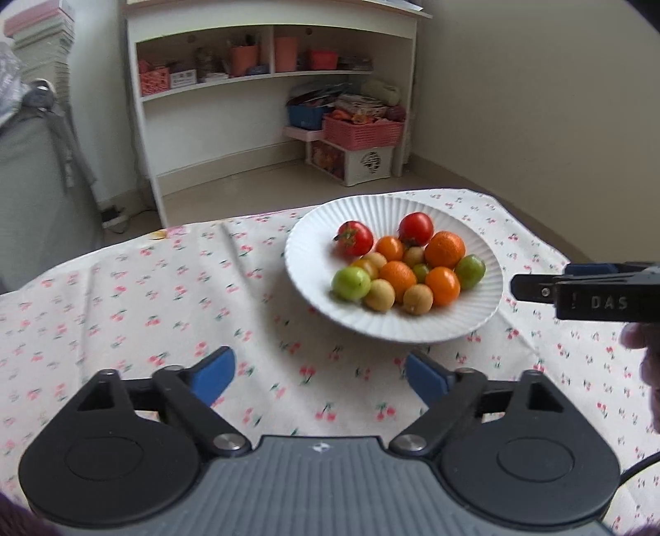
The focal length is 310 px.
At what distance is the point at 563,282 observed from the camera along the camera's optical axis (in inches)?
5.18

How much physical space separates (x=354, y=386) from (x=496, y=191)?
3.587 ft

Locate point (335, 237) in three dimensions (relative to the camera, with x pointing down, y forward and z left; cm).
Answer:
(-4.3, 29.7, -1.4)

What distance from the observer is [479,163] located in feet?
3.302

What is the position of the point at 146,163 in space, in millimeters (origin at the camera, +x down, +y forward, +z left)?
(-325, 699, 476)

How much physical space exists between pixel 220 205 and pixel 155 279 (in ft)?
2.785

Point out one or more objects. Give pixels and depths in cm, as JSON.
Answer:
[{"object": "white ribbed plate", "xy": [305, 264], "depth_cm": 27.5}]

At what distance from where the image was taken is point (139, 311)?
0.874 feet

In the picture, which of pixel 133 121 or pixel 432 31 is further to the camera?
pixel 432 31

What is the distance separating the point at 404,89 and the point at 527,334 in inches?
44.65

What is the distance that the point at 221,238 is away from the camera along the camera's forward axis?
348 millimetres

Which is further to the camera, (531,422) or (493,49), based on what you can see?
(493,49)

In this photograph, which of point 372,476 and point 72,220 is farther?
point 72,220

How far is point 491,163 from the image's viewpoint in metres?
0.964

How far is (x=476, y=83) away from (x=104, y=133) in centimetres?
136.3

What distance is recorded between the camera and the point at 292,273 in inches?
9.99

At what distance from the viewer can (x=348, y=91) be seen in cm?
114.5

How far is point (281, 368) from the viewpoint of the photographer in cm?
23.4
